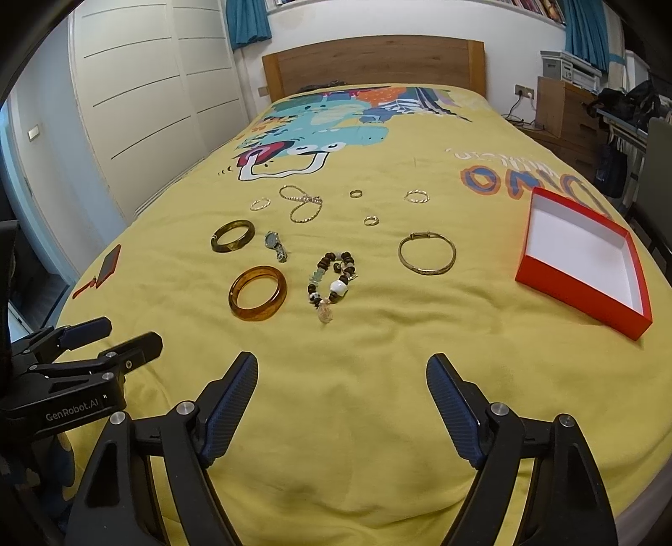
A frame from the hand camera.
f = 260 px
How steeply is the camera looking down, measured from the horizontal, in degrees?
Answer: About 44 deg.
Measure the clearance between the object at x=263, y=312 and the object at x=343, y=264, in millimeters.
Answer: About 26 millimetres.
